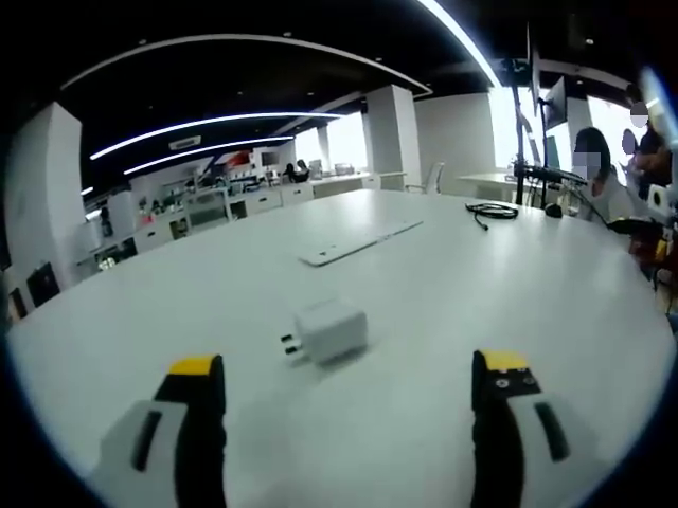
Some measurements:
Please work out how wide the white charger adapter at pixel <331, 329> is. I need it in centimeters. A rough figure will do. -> The width across the white charger adapter at pixel <331, 329> works out to 5 centimeters.
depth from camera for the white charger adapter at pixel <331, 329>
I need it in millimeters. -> From the viewpoint of this photo, the white charger adapter at pixel <331, 329> is 149 millimeters away.
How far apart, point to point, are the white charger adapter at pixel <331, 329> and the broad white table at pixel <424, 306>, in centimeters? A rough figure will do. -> A straight line from the white charger adapter at pixel <331, 329> to the broad white table at pixel <424, 306> would be 11 centimeters long.
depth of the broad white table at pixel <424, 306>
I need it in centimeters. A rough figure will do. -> Seen from the camera, the broad white table at pixel <424, 306> lies at a depth of 21 centimeters.
